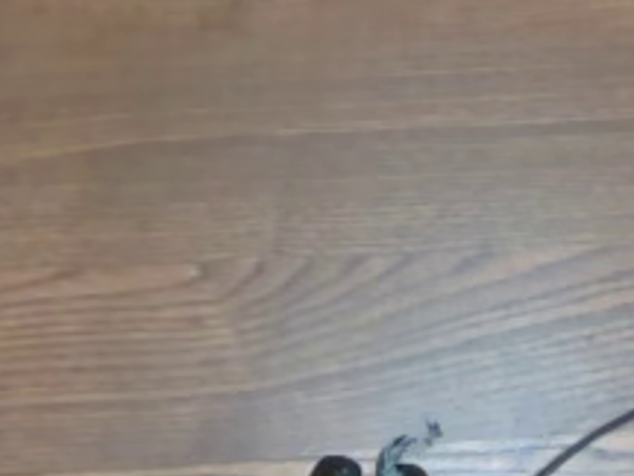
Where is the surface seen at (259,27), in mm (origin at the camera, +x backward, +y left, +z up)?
(-676, 40, 150)

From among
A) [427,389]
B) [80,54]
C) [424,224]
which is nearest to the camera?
[427,389]

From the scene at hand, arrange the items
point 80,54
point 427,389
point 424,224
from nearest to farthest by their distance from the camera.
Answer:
point 427,389, point 424,224, point 80,54

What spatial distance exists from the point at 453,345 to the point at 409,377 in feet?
0.113

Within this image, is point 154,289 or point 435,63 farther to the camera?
point 435,63

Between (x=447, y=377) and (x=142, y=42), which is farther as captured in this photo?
(x=142, y=42)

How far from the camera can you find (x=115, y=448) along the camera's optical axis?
0.564 meters

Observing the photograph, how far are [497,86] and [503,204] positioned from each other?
9.1 cm

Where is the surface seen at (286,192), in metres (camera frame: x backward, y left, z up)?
(-0.628, 0.019, 0.030)

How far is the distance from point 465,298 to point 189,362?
174 mm

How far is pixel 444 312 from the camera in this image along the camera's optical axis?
1.960 ft

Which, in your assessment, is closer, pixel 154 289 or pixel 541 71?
pixel 154 289

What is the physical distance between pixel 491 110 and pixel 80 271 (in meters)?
0.293

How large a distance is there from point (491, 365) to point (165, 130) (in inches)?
10.33

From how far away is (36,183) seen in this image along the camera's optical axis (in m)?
0.626

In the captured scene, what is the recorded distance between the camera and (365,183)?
631 mm

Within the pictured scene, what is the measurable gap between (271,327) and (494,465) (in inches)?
6.14

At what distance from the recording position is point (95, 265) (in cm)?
60.6

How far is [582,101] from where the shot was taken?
65.8cm

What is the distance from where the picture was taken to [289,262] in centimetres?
60.9

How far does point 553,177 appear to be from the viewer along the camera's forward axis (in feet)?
2.084

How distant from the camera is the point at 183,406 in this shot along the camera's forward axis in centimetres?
57.4

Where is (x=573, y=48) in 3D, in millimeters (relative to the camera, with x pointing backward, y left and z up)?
(-675, -187, 138)
